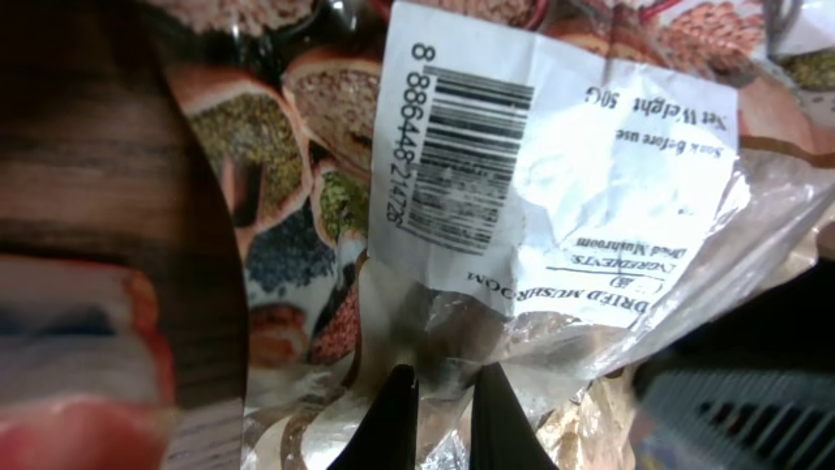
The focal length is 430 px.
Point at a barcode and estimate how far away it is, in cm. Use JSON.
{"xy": [479, 106], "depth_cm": 6.5}
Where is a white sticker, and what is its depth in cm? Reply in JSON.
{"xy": [555, 152], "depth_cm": 6.8}
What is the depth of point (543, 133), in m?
0.067
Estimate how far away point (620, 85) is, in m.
0.065
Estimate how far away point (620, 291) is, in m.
0.079
